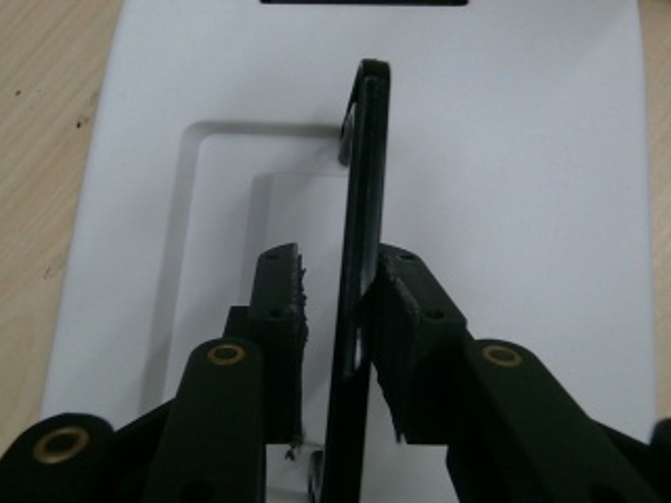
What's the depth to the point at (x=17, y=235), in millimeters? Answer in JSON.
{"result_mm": 172}
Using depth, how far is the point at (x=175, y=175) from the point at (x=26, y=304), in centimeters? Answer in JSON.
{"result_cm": 8.5}
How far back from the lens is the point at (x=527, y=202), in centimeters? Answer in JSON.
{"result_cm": 14.1}
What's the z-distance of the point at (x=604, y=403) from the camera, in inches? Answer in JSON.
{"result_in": 5.2}
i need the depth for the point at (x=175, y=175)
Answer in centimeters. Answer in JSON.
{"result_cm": 14.6}
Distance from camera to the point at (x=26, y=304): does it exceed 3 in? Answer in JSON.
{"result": true}
